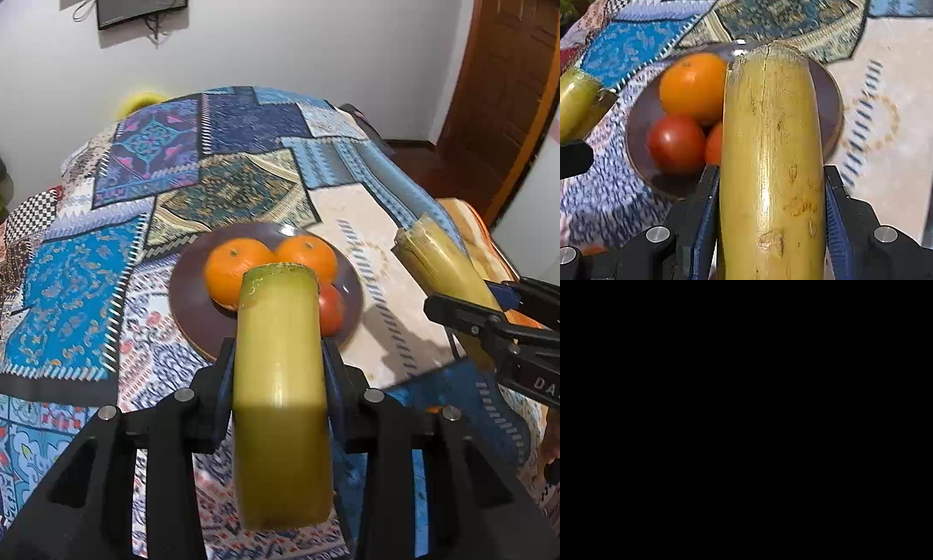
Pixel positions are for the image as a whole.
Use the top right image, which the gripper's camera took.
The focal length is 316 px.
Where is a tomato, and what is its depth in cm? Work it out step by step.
Pixel: (674, 144)
Endpoints: (674, 176), (678, 116)
Apparent size = sqrt((678 - 674)^2 + (176 - 116)^2) = 60 px
Physical size ≈ 4.5 cm
Depth = focal length * physical size / apparent size = 316 * 4.5 / 60 = 23.7 cm
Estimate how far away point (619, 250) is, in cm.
6.9
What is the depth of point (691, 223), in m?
0.083
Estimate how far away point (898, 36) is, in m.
0.298
